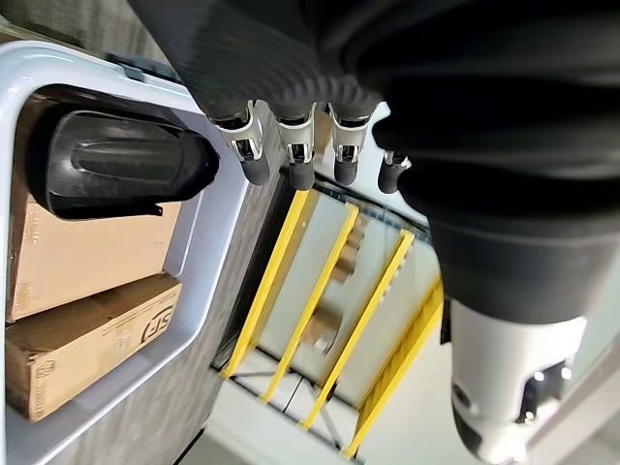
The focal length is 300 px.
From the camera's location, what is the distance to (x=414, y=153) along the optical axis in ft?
0.20

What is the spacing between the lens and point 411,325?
1433 millimetres

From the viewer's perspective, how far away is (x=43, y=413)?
1.218ft

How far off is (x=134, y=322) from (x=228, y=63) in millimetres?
492

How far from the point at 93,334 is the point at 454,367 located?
18.30 inches

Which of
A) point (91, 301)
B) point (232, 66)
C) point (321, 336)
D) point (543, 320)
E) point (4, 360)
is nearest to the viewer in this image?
point (543, 320)

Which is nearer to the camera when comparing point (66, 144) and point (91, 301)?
point (66, 144)

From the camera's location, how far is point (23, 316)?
13.44 inches

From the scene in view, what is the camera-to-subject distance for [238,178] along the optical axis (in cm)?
52.0

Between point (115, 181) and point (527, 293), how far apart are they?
408 mm

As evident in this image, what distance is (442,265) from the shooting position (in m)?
0.07

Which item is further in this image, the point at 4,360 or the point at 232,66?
the point at 4,360

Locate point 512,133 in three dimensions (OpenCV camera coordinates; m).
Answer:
(0.029, -0.017, 0.045)

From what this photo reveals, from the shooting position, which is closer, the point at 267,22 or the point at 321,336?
the point at 267,22

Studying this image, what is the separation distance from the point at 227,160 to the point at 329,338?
113.2cm

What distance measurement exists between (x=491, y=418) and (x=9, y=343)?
0.46 metres

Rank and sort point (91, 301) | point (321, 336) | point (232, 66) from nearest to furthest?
point (232, 66) → point (91, 301) → point (321, 336)

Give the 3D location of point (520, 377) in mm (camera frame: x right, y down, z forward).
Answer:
(41, 25, 61)

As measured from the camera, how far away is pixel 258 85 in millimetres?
82

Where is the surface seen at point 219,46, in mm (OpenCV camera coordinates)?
(-23, -47, 70)

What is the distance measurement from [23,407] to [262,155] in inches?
17.49

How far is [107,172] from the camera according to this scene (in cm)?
33.5

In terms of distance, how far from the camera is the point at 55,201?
0.30 m
